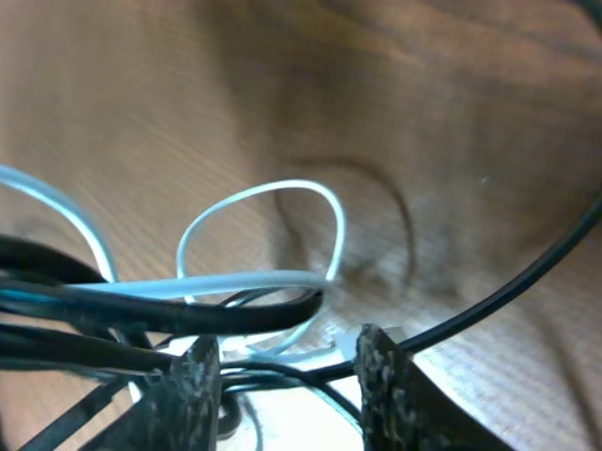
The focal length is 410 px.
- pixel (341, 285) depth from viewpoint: 18.1 centimeters
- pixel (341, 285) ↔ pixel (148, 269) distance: 13.2 centimeters
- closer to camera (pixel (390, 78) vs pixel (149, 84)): Pixel (390, 78)
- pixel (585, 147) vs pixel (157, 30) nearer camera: Pixel (585, 147)
